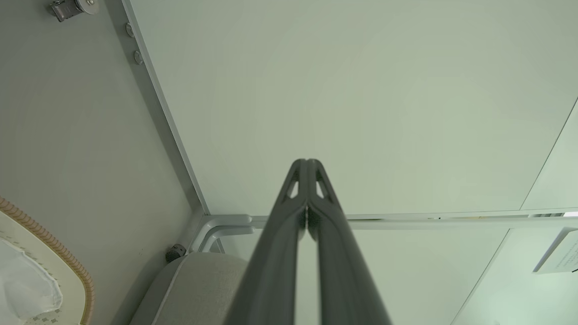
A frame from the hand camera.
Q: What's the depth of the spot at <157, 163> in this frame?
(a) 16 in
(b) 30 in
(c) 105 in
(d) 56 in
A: b
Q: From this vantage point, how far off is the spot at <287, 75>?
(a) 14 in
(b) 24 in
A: b
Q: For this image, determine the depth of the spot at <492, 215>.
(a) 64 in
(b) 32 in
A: b
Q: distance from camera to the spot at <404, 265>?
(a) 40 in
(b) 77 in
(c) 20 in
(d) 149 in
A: a
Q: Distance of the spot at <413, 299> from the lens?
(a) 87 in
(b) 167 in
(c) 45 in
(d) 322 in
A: c
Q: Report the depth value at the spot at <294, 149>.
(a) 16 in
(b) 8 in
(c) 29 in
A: c
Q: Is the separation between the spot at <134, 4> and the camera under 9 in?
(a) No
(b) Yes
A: a
